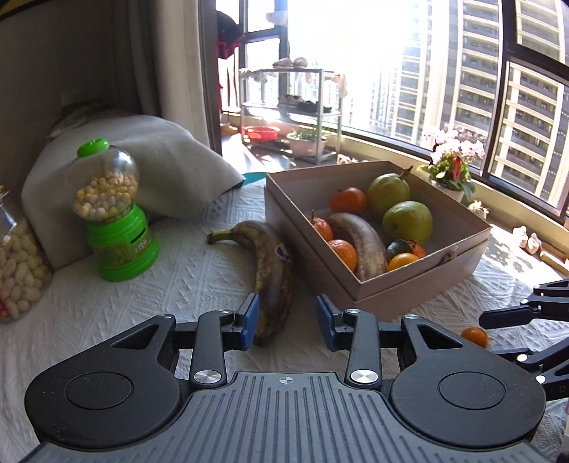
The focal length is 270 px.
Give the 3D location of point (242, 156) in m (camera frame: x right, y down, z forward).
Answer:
(-0.373, -0.699, 2.276)

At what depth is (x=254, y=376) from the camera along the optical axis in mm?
61

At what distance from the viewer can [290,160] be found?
2.154 meters

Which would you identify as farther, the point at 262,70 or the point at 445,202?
the point at 262,70

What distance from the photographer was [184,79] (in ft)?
1.432

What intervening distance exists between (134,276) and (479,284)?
40.4cm

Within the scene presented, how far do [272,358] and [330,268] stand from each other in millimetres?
86

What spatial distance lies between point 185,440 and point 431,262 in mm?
215

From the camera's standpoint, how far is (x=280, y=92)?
2.449 m

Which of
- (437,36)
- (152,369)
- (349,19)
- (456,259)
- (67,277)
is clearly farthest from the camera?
(349,19)

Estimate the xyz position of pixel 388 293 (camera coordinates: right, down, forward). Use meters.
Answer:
(0.079, 0.045, 0.189)

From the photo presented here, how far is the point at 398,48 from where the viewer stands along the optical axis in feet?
5.269

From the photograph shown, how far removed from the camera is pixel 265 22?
2.158m

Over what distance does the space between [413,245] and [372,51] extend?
2.219 m

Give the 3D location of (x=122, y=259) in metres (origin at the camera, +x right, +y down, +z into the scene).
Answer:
(-0.177, 0.027, 0.251)

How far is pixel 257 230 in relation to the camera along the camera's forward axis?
0.286m

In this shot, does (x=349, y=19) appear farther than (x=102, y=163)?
Yes

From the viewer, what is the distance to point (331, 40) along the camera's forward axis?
188.2 cm

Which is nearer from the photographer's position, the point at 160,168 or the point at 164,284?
the point at 164,284

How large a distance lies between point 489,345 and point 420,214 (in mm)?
165

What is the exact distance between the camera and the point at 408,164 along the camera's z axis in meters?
1.805

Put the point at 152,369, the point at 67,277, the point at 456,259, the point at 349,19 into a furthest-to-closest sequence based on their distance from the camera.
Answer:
1. the point at 349,19
2. the point at 67,277
3. the point at 456,259
4. the point at 152,369

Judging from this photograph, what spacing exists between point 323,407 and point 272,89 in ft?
9.430
